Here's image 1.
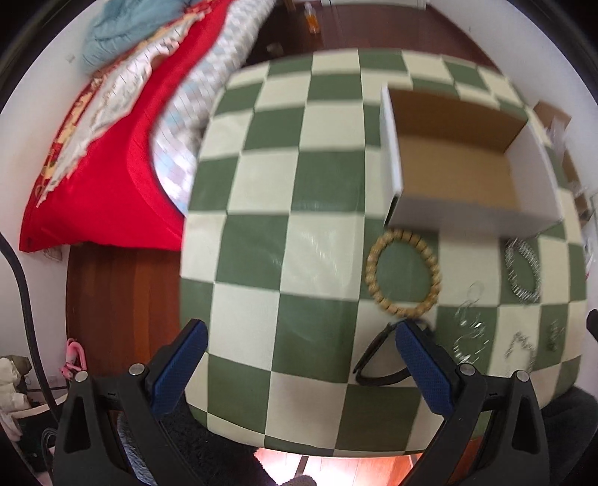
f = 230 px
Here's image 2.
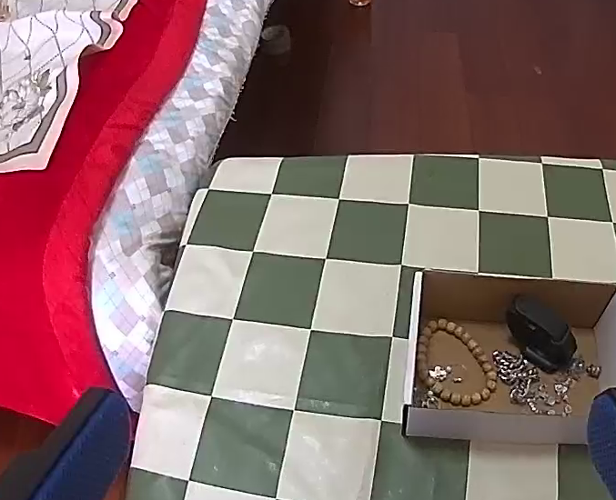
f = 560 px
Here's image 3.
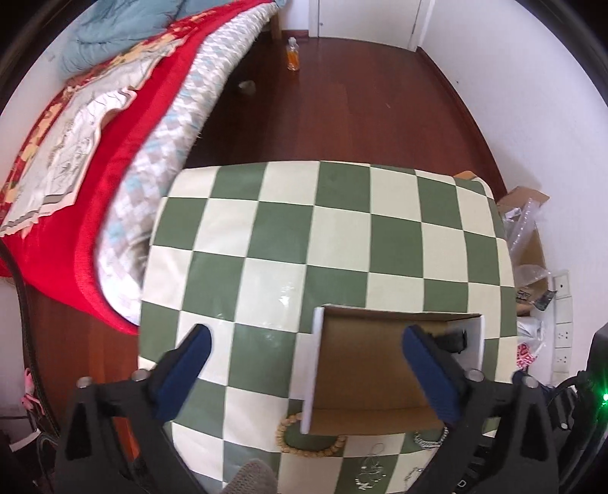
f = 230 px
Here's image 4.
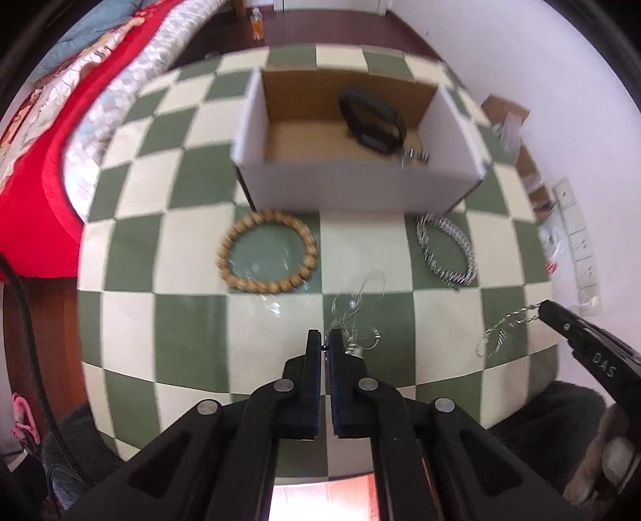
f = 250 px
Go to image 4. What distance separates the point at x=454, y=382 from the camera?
It's about 0.179 meters away.

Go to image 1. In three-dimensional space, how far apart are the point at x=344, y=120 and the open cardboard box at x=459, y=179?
Somewhere around 0.149 meters.

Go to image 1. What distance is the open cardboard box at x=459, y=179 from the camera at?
It's about 0.192 meters away.

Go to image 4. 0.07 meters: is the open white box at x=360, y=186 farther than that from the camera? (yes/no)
Yes

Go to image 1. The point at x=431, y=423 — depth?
The depth is 0.153 meters.

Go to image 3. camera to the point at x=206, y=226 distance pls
I'd say 0.290 meters.

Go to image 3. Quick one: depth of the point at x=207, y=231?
0.288 meters or so.

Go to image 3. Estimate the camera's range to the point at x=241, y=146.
The depth is 0.877 meters.

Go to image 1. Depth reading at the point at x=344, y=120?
0.236 meters or so.

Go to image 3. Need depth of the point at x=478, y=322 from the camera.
0.190 meters, roughly.

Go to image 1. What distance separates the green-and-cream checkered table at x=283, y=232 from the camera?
0.225 meters from the camera.

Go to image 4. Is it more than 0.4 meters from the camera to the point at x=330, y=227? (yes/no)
No

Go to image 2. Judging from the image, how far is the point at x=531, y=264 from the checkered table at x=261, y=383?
About 0.283 meters apart.

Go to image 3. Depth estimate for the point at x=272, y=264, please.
The point at x=272, y=264 sits about 0.275 meters away.

